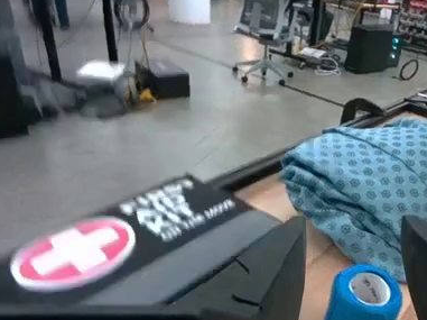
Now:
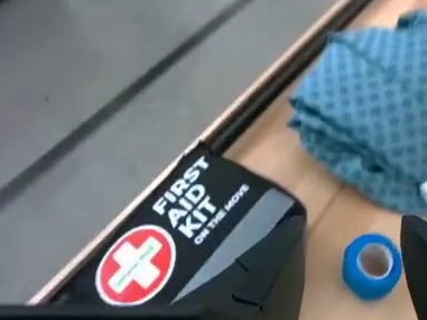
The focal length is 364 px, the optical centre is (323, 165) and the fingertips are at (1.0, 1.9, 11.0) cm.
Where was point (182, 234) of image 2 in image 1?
[147, 229]
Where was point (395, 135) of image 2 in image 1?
[385, 191]
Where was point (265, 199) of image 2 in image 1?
[247, 216]
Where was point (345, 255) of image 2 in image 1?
[335, 284]
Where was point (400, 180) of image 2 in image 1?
[389, 243]
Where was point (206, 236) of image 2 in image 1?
[177, 234]
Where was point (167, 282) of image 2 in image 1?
[115, 269]
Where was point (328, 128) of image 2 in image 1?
[320, 181]
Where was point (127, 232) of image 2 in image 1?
[79, 223]
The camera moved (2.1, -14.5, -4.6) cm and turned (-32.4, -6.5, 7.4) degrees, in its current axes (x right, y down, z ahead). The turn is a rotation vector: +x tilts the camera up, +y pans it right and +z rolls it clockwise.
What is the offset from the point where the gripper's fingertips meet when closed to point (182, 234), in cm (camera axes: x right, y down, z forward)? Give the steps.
Match in image 1: (147, 229)
Lens distortion: small
Without the rotation = (147, 229) rotated by (32.4, 6.5, -7.4) degrees = (185, 38)
Parallax in y = 38 − 234 = -196 px
Pixels from centre = 38 − 165 = -127 px
Depth = (focal length × move down − pixels from centre × move ahead) / parallax = (364 × (-14.5) − (-127) × (-4.6)) / (-196) = (-5278 − 584.2) / (-196) = -5862.2 / (-196) = 29.9 cm
Right of the camera = (x − centre x) × depth / focal length = (182 − 323) × 29.9 / 364 = -11.6 cm
Down from the camera = (y − centre y) × depth / focal length = (234 − 165) × 29.9 / 364 = 5.7 cm
Offset = (right, down, depth) − fingertips = (-11.6, 5.7, 29.9) − (1.0, 1.9, 11.0) = (-12.6, 3.8, 18.9) cm
Would closing now pinch that exact spot? no
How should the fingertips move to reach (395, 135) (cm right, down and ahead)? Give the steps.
Match in image 1: (385, 191)
Lens distortion: small
Without the rotation = (385, 191) rotated by (32.4, 6.5, -7.4) degrees = (430, -47)
Parallax in y = -47 − 135 = -182 px
Pixels from centre = -47 − 165 = -212 px
Depth = (focal length × move down − pixels from centre × move ahead) / parallax = (364 × (-14.5) − (-212) × (-4.6)) / (-182) = (-5278 − 975.2) / (-182) = -6253.2 / (-182) = 34.4 cm
Right of the camera = (x − centre x) × depth / focal length = (395 − 323) × 34.4 / 364 = 6.8 cm
Down from the camera = (y − centre y) × depth / focal length = (135 − 165) × 34.4 / 364 = -2.8 cm
Offset = (right, down, depth) − fingertips = (6.8, -2.8, 34.4) − (1.0, 1.9, 11.0) = (5.8, -4.7, 23.4) cm
Would closing now pinch that exact spot? no
